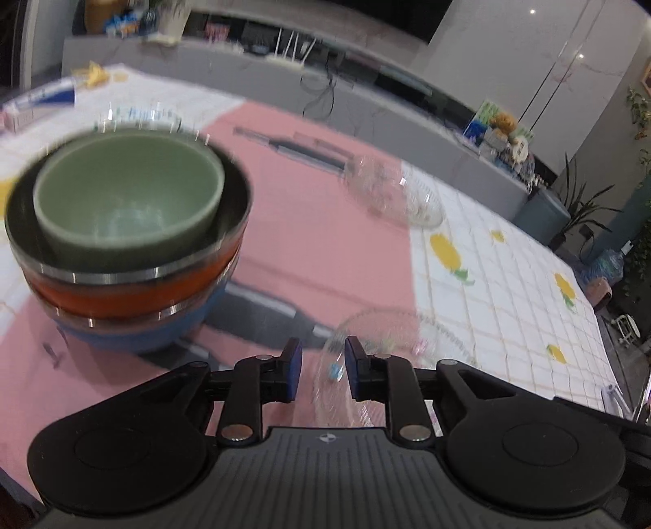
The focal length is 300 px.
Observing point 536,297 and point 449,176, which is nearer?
point 536,297

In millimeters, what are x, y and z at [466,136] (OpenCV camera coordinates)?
(786, -755, 1456)

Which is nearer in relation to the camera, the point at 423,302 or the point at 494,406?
the point at 494,406

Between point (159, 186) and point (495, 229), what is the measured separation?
51.0 cm

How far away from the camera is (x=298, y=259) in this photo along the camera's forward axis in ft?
0.823

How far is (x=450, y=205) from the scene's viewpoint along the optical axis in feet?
1.494

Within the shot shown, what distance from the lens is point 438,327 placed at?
10.16 inches

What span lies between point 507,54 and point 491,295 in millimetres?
1587

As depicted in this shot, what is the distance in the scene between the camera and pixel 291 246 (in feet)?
0.845

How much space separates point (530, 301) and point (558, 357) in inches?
3.69

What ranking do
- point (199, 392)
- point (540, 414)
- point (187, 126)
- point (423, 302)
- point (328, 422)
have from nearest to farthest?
point (540, 414) < point (199, 392) < point (328, 422) < point (423, 302) < point (187, 126)

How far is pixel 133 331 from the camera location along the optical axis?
99mm

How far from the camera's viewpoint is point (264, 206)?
27.9cm

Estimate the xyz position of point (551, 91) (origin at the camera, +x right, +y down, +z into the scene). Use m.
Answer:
(1.279, -1.021, 1.132)

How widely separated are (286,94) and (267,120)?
3.369ft

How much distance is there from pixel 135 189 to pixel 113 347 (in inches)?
3.64

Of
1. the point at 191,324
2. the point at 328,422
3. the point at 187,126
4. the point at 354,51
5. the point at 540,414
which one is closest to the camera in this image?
the point at 540,414

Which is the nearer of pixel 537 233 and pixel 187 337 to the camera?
pixel 187 337

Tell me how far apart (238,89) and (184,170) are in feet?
4.670

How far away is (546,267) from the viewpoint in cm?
48.0

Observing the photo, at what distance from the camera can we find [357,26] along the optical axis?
115.9 centimetres

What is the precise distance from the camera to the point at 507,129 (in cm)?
130.4

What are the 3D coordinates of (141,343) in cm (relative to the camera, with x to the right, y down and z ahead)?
(-8.0, 3.1, 11.1)
